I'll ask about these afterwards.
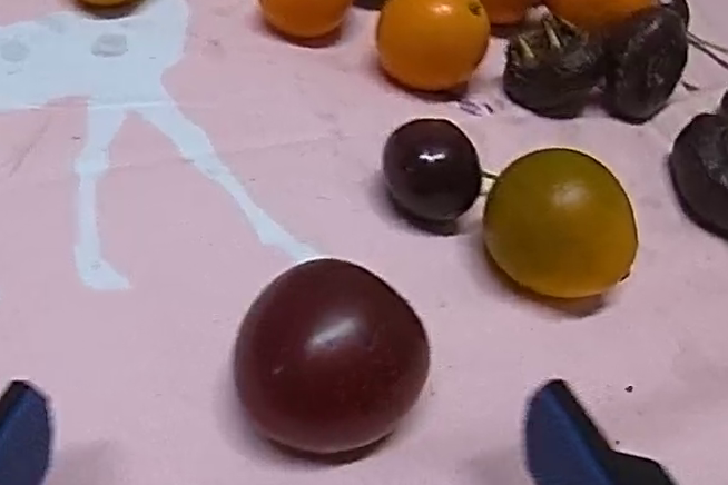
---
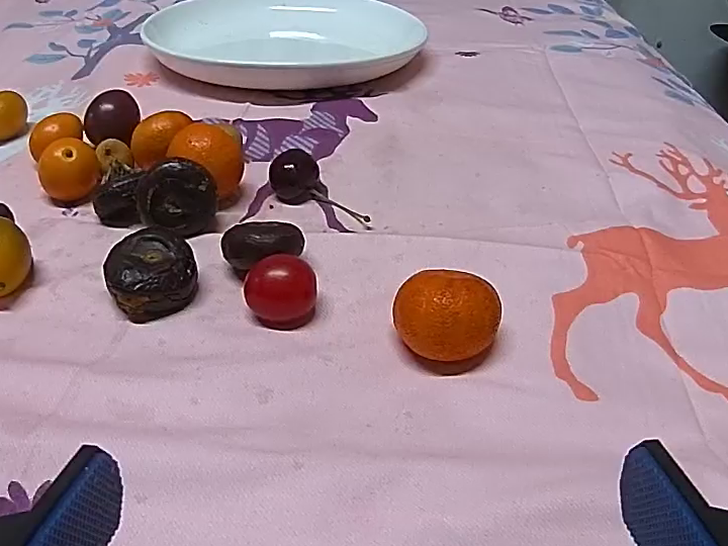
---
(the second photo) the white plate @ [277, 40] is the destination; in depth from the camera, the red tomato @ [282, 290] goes farther
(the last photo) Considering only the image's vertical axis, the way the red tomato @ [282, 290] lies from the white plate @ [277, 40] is down.
